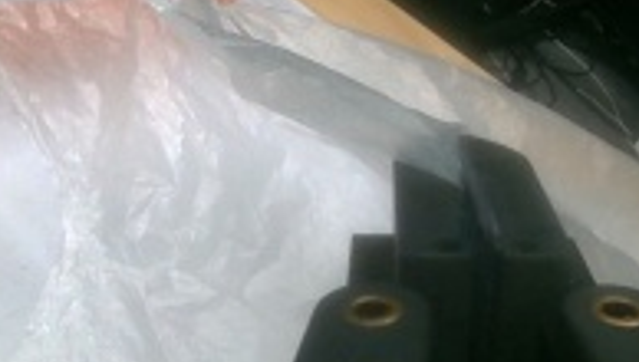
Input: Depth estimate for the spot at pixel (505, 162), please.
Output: about 10.5 cm
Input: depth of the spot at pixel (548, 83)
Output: about 181.4 cm
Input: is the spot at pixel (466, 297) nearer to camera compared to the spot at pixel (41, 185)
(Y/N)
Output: Y
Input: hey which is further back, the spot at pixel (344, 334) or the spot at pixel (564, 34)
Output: the spot at pixel (564, 34)
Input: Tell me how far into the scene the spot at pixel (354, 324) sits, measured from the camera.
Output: about 7.2 cm
